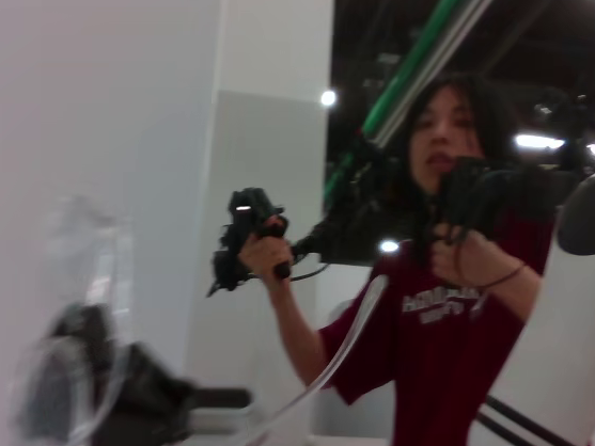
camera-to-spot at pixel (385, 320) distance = 1131 mm
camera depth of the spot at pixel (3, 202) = 771 mm
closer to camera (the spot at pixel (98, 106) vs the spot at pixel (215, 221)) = the spot at pixel (98, 106)
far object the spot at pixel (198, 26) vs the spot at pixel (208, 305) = the spot at pixel (208, 305)
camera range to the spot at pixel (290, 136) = 1985 mm
